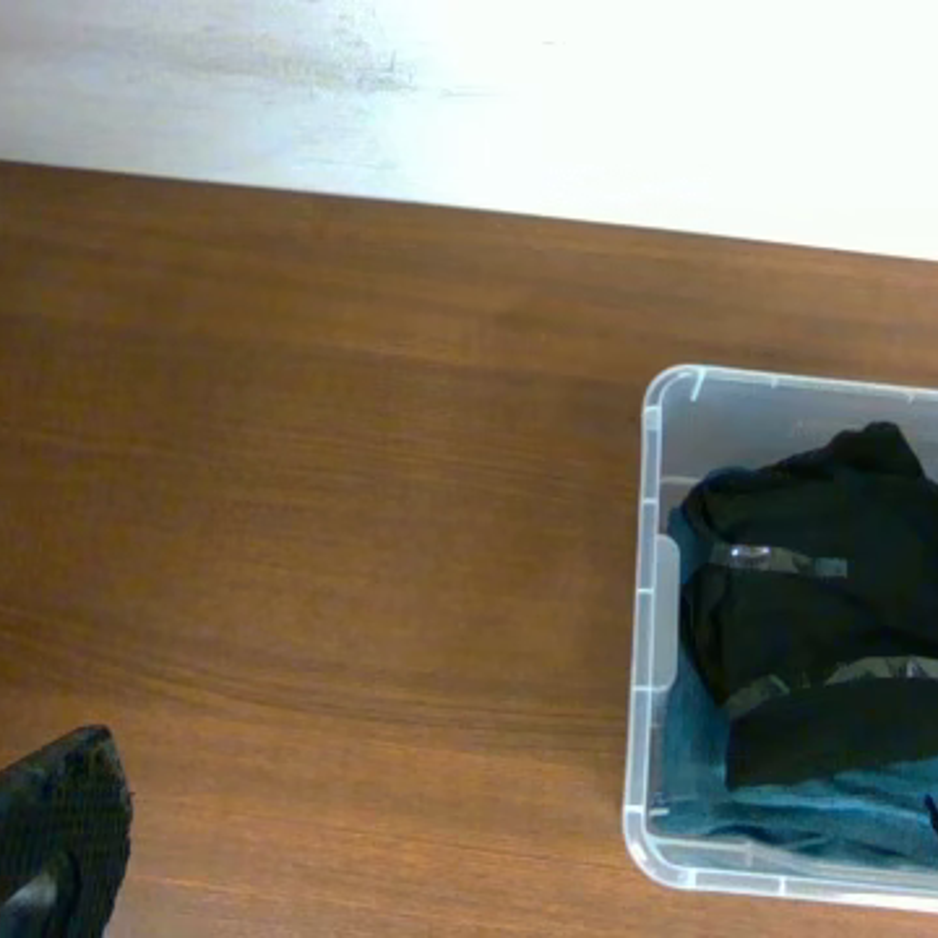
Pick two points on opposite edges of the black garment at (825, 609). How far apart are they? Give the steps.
Real span: about 17.0 cm
Opposite edges: (796, 457), (855, 767)
Apparent span = sqrt((855 - 796)^2 + (767 - 457)^2) = 316 px
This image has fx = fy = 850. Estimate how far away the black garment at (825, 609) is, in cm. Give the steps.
Depth = focal length * real span / apparent span = 850 * 17.0 / 316 = 45.7 cm
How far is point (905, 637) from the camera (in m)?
0.440
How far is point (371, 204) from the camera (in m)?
0.707
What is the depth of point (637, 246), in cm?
69.6
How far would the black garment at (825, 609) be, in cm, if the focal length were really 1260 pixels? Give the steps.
Depth = focal length * real span / apparent span = 1260 * 17.0 / 316 = 67.8 cm
